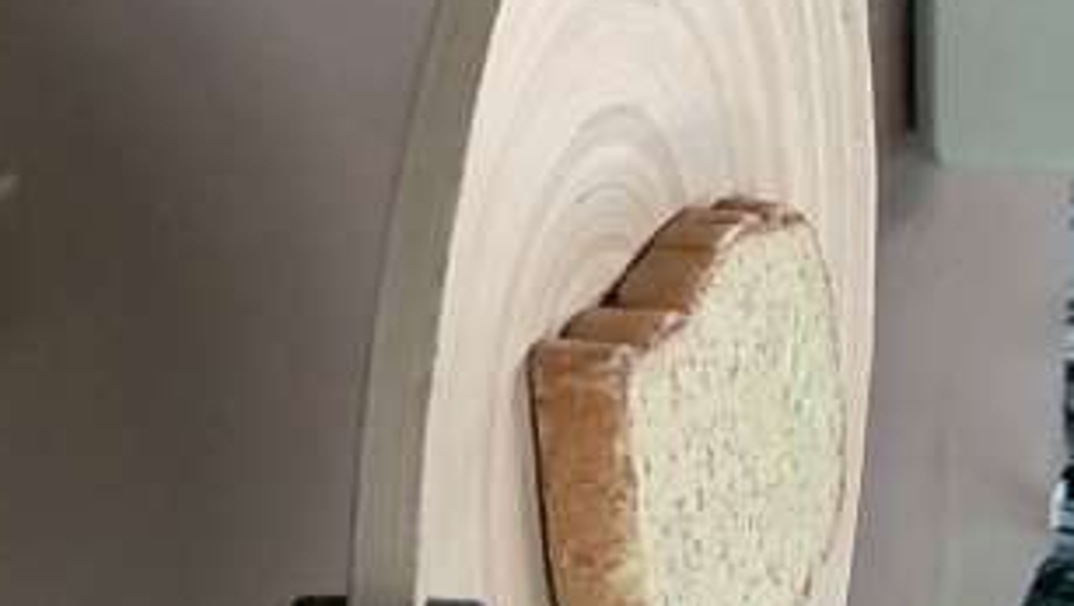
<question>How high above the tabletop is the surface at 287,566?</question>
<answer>0.0 centimetres</answer>
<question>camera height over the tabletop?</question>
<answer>27.3 centimetres</answer>
